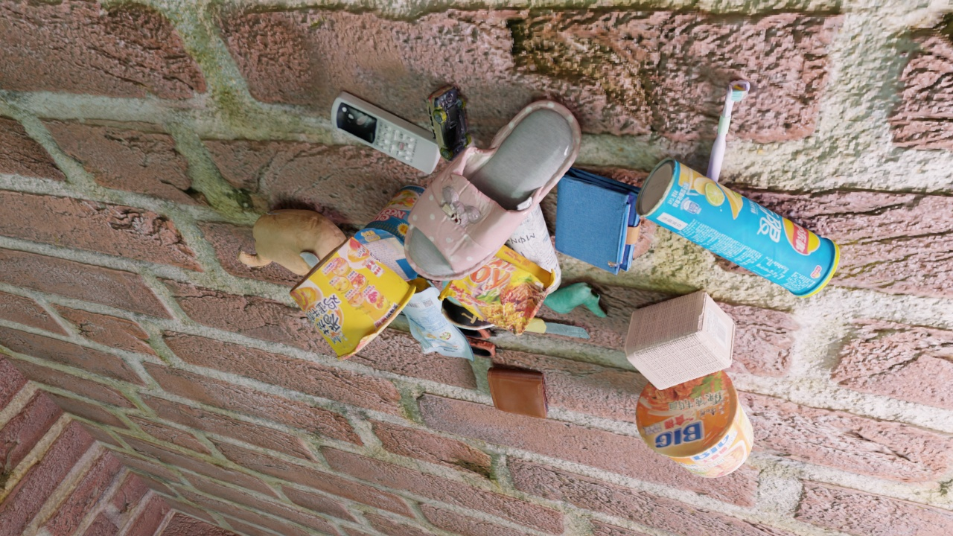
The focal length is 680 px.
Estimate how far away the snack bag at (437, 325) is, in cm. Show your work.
Edges: (415, 279), (460, 357)
Physical size across the line of sight ≈ 14.8 cm
Size in pixels = √((460 − 415)² + (357 − 279)²) = 90 px
Depth = focal length × physical size ÷ size in pixels = 680 × 14.8 ÷ 90 = 111.8 cm
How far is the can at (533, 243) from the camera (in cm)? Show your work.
Edges: (527, 215), (553, 292)
Physical size across the line of sight ≈ 10.7 cm
Size in pixels = √((553 − 527)² + (292 − 215)²) = 81 px
Depth = focal length × physical size ÷ size in pixels = 680 × 10.7 ÷ 81 = 89.8 cm
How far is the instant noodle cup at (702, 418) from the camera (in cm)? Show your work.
Edges: (636, 424), (751, 424)
Physical size across the line of sight ≈ 16.8 cm
Size in pixels = 751 − 636 = 115 px
Depth = focal length × physical size ÷ size in pixels = 680 × 16.8 ÷ 115 = 99.3 cm
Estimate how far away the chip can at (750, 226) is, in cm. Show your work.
Edges: (645, 181), (832, 276)
Physical size across the line of sight ≈ 22.6 cm
Size in pixels = √((832 − 645)² + (276 − 181)²) = 210 px
Depth = focal length × physical size ÷ size in pixels = 680 × 22.6 ÷ 210 = 73.2 cm
